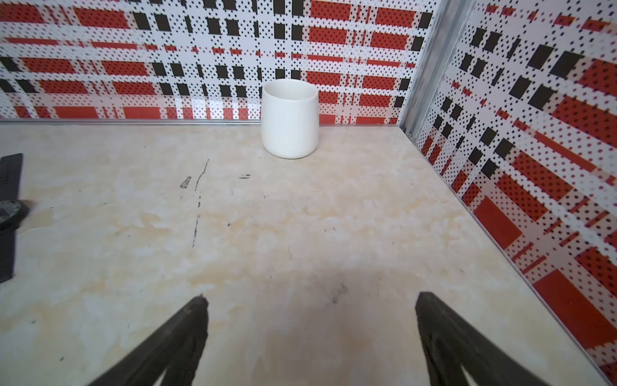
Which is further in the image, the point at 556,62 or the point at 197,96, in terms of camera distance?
the point at 197,96

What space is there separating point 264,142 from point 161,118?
262mm

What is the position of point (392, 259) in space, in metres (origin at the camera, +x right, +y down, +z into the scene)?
(0.092, 0.072, 0.240)

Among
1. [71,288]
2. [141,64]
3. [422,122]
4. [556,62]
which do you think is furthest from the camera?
[422,122]

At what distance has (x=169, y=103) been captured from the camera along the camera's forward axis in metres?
0.438

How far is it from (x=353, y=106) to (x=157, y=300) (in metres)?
0.449

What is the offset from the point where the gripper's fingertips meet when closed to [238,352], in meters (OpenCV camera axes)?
(-0.057, 0.068, 0.074)

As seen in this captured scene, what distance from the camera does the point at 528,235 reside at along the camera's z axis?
0.284m

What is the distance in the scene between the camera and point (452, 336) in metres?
0.077

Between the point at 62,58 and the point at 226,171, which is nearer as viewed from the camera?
the point at 226,171

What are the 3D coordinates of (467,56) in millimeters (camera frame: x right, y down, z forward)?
(265, -211, 364)

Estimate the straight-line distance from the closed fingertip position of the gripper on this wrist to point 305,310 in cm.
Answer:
11.2

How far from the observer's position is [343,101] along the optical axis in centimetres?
46.7

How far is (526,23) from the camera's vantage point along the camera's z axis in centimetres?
27.6

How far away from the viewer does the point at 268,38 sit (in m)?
0.386

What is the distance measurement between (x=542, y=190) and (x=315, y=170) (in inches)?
11.36

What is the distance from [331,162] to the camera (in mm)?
356

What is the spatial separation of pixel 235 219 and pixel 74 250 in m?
0.154

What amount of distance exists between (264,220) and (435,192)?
0.252 m

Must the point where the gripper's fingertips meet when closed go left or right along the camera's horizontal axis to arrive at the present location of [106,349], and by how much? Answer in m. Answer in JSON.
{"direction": "left", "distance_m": 0.156}

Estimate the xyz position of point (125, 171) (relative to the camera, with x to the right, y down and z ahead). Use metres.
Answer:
(-0.258, -0.023, 0.301)

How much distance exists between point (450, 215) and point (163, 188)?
0.387 metres

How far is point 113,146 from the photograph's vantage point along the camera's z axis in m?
0.338

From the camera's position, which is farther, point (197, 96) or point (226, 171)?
point (197, 96)

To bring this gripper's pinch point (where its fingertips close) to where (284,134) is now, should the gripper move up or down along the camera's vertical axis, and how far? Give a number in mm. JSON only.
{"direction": "up", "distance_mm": 127}

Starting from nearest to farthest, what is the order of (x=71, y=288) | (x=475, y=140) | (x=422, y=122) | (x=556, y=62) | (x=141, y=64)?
(x=71, y=288) < (x=556, y=62) < (x=475, y=140) < (x=141, y=64) < (x=422, y=122)

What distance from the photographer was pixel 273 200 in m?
0.287
